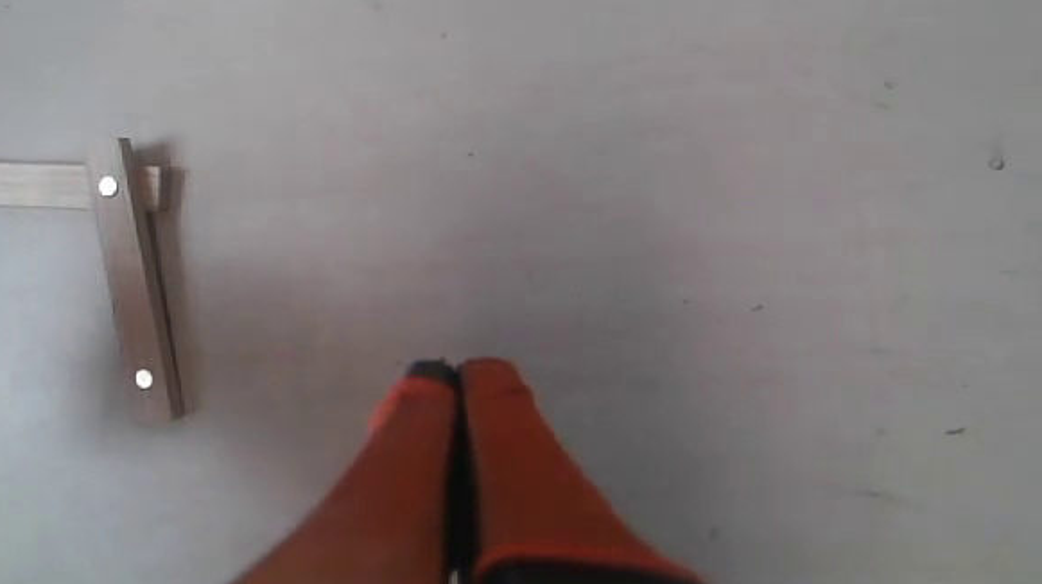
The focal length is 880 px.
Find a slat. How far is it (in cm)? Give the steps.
Location: (122, 223)
Edges: (108, 142), (158, 419)
Size in the image = √((158 - 108)² + (419 - 142)²) = 281 px
Actual size ≈ 10.7 cm
Depth = focal length · actual size / size in the image = 880 · 10.7 / 281 = 33.5 cm
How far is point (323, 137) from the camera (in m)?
0.331
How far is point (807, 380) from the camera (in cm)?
27.1
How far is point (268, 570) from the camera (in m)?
0.070
